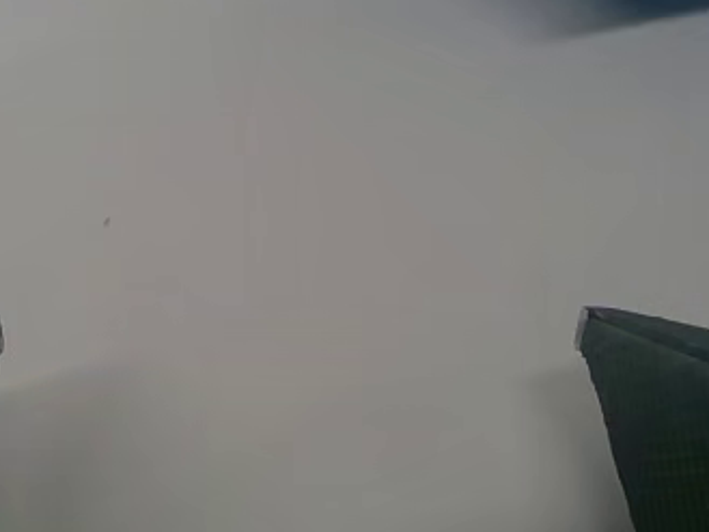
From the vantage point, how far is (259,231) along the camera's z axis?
137 millimetres

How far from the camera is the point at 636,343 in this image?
0.306 feet

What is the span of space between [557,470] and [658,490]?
24 millimetres

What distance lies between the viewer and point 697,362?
0.270 ft

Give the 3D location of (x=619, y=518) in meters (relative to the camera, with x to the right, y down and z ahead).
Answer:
(0.031, 0.030, 0.108)

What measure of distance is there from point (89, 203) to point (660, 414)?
0.094 metres

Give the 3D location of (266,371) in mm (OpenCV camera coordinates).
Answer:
(-12, 15, 118)

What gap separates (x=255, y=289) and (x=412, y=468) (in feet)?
0.118

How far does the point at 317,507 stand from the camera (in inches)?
4.17

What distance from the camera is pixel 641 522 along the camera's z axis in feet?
0.301

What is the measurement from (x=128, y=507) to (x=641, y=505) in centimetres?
5.8

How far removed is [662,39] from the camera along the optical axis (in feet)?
0.591

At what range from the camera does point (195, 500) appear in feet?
0.341

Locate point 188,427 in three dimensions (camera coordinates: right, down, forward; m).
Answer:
(-0.022, 0.021, 0.110)

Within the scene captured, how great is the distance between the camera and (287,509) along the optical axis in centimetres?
10.5

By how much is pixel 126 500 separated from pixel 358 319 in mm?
43

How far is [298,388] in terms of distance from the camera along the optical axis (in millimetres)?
117
